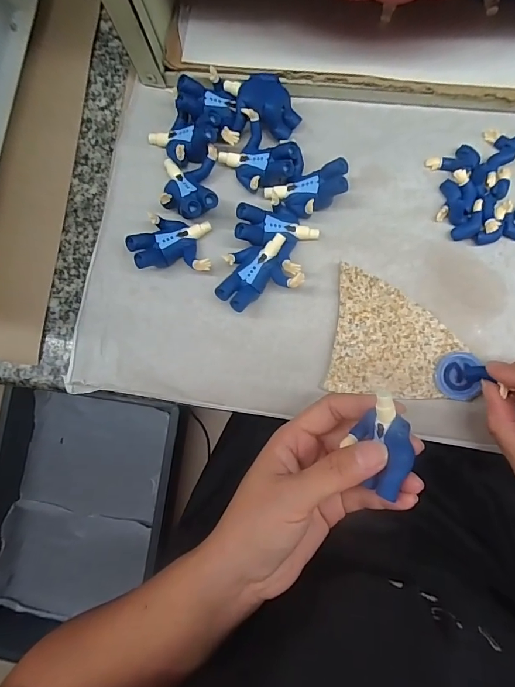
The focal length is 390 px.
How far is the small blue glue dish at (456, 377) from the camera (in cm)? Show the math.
Endpoints: (458, 352), (458, 401)
Physical span ≈ 3.1 cm
Span in the image = 401 − 352 = 49 px
Distance = focal length × physical span ÷ span in the image = 390 × 3.1 ÷ 49 = 24.7 cm
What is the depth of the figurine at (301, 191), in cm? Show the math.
Endpoints: (265, 198), (348, 165)
Physical span ≈ 6.0 cm
Span in the image = √((348 − 265)² + (198 − 165)²) = 89 px
Distance = focal length × physical span ÷ span in the image = 390 × 6.0 ÷ 89 = 26.3 cm
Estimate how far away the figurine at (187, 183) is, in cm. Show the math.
Endpoints: (209, 145), (209, 210)
Physical span ≈ 4.5 cm
Span in the image = 210 − 145 = 65 px
Distance = focal length × physical span ÷ span in the image = 390 × 4.5 ÷ 65 = 27.0 cm
